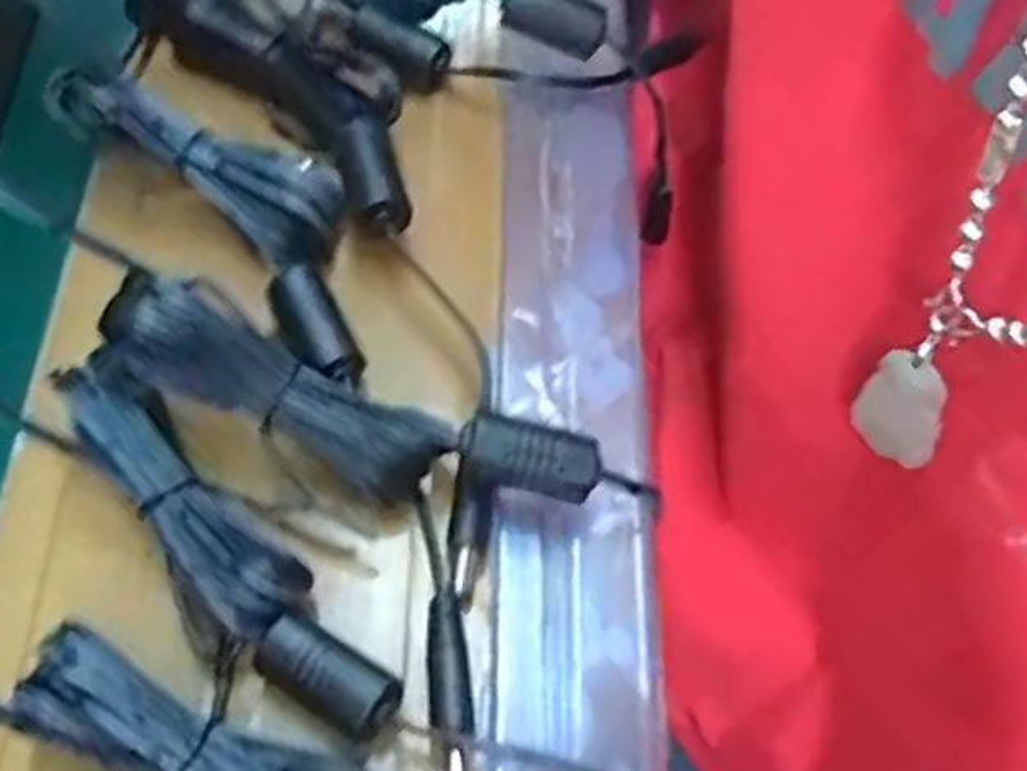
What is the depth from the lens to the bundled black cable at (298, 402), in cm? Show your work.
Opposite edges: (111, 299), (428, 470)
Physical size across the view ~ 7.5 cm
Size in the image = sqrt((428 - 111)**2 + (470 - 299)**2) = 360 px
Focal length ~ 1030 px
Distance from the camera = focal length * physical size / size in the image = 1030 * 7.5 / 360 = 21.5 cm
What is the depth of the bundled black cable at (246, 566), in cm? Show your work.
Opposite edges: (67, 370), (377, 733)
Physical size across the view ~ 9.5 cm
Size in the image = sqrt((377 - 67)**2 + (733 - 370)**2) = 477 px
Distance from the camera = focal length * physical size / size in the image = 1030 * 9.5 / 477 = 20.5 cm
